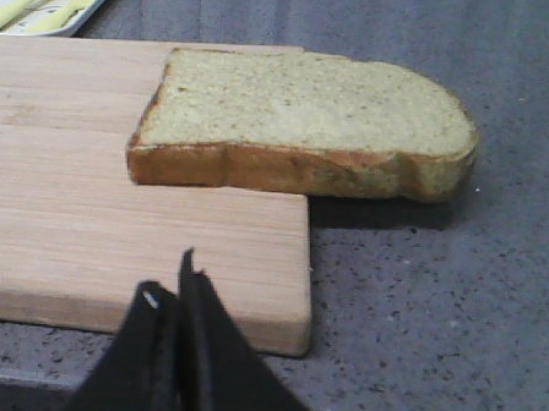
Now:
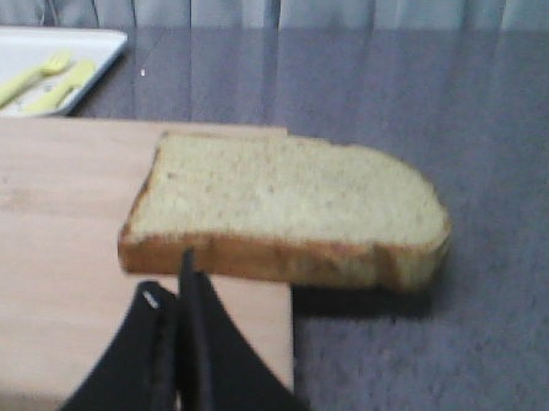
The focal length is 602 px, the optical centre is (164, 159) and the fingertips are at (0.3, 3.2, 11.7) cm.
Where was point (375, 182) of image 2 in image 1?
[398, 96]
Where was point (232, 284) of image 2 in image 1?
[246, 194]
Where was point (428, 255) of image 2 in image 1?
[453, 164]
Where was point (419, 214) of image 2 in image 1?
[444, 126]
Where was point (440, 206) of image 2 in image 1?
[466, 119]
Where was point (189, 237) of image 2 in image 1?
[201, 147]
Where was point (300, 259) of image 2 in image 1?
[319, 169]
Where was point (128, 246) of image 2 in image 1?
[137, 156]
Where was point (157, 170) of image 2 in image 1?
[167, 84]
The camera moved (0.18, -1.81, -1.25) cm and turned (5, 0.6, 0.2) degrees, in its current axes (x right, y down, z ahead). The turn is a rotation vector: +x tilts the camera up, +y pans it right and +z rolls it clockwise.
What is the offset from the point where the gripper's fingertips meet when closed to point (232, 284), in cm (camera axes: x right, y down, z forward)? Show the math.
In image 1: (246, 194)
Lens distortion: small
With the camera's turn undone = (246, 194) rotated by (-5, -0.6, -0.2) degrees = (241, 247)
Disparity in y = 247 - 284 = -37 px
Pixels from centre = 247 - 159 = 88 px
Depth = (focal length * move down - pixels from centre * move ahead) / disparity = (602 * (-1.81) - 88 * (-1.25)) / (-37) = (-1089.62 - (-110)) / (-37) = -979.62 / (-37) = 26.5 cm
Right of the camera = (x - centre x) * depth / focal length = (232 - 164) * 26.5 / 602 = 3.0 cm
Down from the camera = (y - centre y) * depth / focal length = (284 - 159) * 26.5 / 602 = 5.5 cm
Offset = (right, down, depth) - fingertips = (3.0, 5.5, 26.5) - (0.3, 3.2, 11.7) = (2.7, 2.3, 14.8) cm
Between the fingers? no
